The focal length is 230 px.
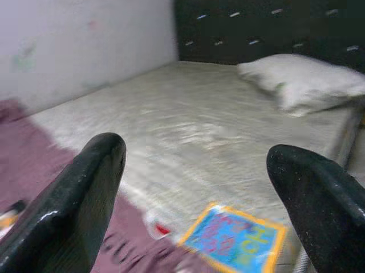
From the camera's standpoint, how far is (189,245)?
0.484 metres

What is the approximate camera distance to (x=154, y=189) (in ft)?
2.137

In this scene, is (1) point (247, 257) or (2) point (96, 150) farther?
(1) point (247, 257)

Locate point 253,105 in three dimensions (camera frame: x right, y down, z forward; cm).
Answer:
(32.1, -14.1, 106.0)

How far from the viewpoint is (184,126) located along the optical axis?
0.953m

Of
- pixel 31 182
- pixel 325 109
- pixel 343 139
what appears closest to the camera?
pixel 31 182

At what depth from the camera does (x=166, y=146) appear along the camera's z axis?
0.833m

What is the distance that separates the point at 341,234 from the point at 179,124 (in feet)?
2.991

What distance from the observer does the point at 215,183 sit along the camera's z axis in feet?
2.136

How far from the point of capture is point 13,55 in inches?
44.32

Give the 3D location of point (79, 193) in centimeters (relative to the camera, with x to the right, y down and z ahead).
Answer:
(-2.8, 1.6, 6.2)

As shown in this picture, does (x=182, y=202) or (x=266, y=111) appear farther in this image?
(x=266, y=111)

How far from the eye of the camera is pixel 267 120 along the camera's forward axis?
0.933 meters

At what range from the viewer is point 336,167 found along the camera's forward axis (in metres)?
0.072

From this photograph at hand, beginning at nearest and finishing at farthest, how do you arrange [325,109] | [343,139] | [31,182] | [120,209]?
[120,209]
[31,182]
[343,139]
[325,109]

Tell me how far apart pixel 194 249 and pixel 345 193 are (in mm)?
467

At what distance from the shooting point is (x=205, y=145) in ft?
2.684

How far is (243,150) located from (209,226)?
1.059ft

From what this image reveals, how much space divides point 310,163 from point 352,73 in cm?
107.9

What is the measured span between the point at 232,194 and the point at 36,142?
75.9 cm

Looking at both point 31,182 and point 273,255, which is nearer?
point 273,255

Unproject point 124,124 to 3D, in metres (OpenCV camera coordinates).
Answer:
(-0.259, -0.050, 1.018)

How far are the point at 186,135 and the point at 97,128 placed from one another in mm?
409
